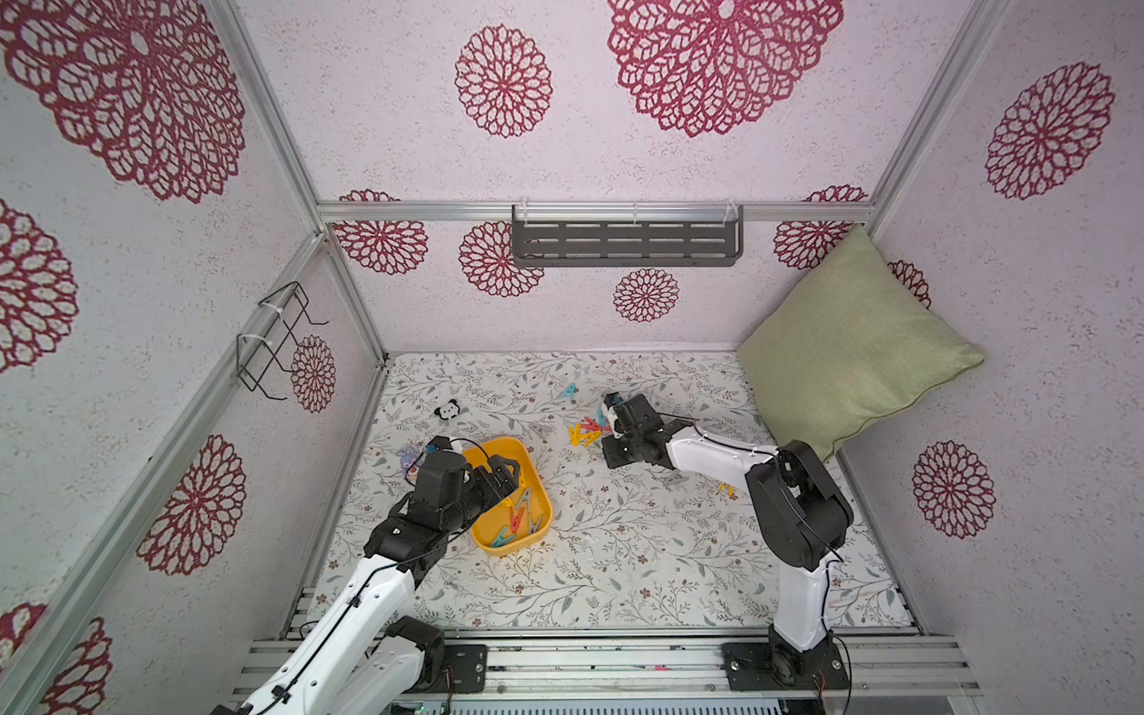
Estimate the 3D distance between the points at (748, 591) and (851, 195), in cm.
85.4
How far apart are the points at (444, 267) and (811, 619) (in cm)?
99.8
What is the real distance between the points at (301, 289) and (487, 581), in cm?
67.0
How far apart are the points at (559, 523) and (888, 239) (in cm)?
93.3
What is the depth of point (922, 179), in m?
0.86
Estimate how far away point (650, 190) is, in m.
0.94
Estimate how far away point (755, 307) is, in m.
1.17
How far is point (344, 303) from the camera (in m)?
1.10
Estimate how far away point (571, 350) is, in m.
1.26
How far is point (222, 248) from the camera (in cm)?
71.8
